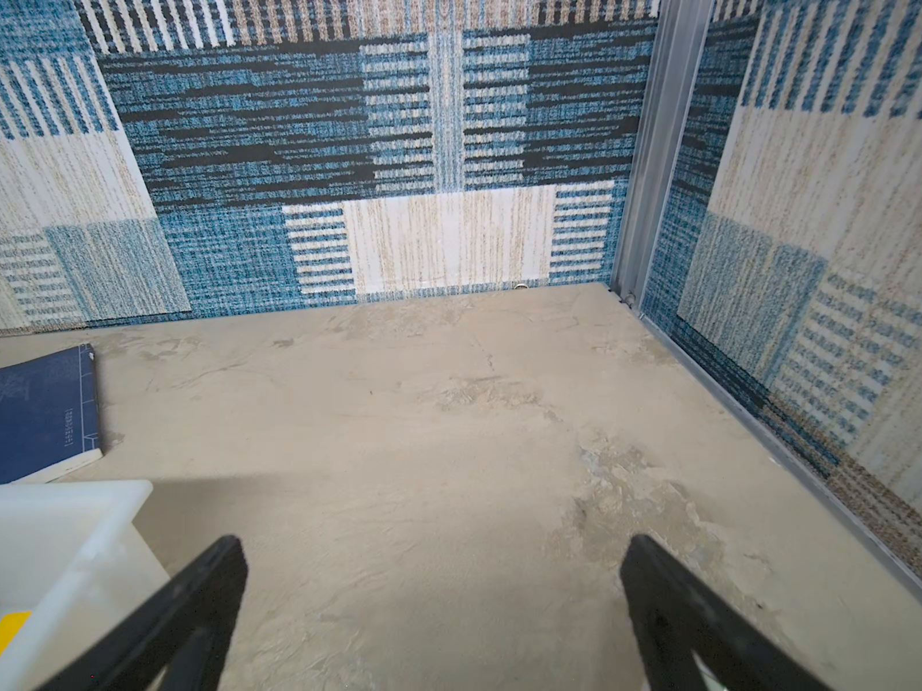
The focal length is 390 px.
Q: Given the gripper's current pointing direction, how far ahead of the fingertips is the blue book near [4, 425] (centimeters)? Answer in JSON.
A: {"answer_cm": 18.7}
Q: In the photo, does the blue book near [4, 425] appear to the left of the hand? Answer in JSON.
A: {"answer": true}
